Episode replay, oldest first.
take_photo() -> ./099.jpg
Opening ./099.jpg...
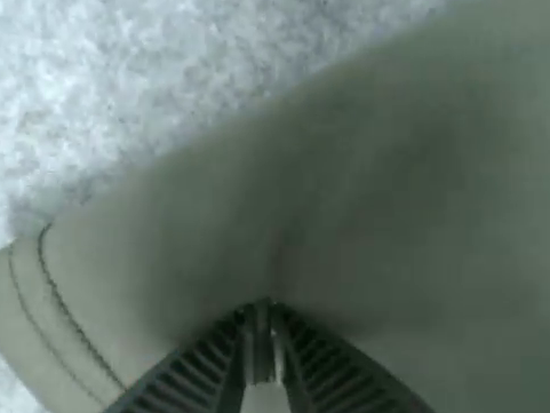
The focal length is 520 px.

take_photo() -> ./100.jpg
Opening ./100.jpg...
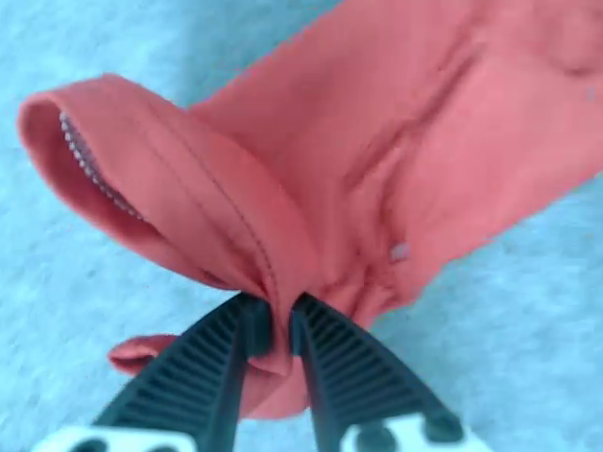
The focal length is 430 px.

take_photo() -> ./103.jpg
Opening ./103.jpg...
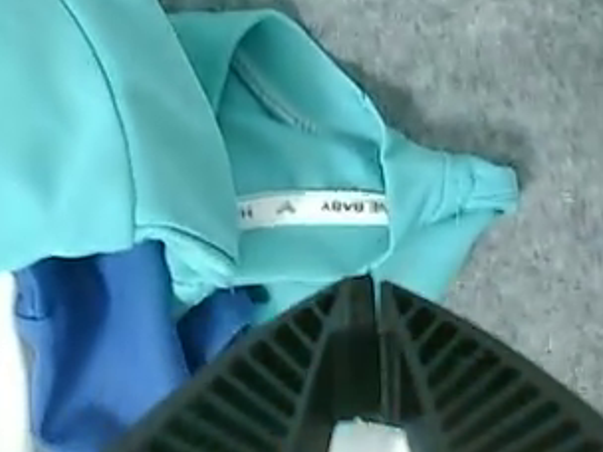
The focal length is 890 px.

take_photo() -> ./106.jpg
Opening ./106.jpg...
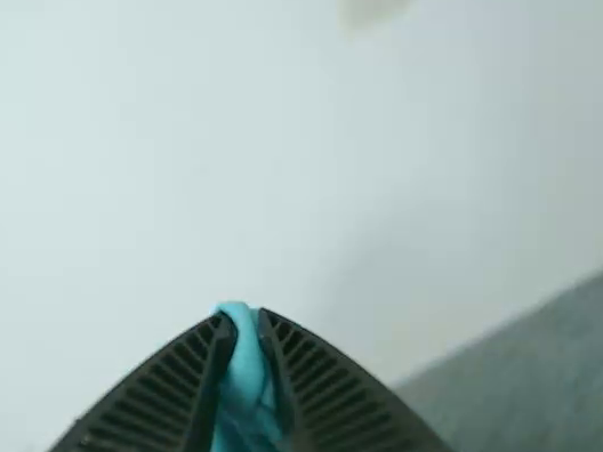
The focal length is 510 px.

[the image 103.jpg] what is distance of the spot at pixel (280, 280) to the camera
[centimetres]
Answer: 25.4 centimetres.
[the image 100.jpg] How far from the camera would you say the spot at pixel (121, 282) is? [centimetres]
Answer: 24.1 centimetres.
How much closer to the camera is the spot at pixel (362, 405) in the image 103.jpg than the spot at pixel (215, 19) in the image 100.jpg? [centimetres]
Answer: 9.6 centimetres.
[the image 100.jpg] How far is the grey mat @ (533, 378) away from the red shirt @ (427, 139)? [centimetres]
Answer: 14.1 centimetres.
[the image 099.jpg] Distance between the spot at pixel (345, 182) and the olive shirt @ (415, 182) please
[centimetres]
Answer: 1.5 centimetres.
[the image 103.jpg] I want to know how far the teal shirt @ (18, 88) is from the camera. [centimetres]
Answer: 21.7 centimetres.
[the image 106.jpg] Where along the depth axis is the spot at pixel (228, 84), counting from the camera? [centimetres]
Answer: 43.4 centimetres.
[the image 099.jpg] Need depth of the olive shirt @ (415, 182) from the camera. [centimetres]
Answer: 10.9 centimetres.
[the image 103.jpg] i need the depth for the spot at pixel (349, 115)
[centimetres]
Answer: 27.4 centimetres.
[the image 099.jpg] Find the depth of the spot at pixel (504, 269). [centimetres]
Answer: 11.0 centimetres.
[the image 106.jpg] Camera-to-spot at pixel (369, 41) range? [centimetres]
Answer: 44.8 centimetres.
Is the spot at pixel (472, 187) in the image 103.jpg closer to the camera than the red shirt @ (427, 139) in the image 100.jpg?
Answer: No.
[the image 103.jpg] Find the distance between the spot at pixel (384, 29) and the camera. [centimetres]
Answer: 28.0 centimetres.
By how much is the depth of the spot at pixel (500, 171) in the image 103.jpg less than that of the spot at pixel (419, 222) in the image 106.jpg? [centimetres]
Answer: 25.1 centimetres.
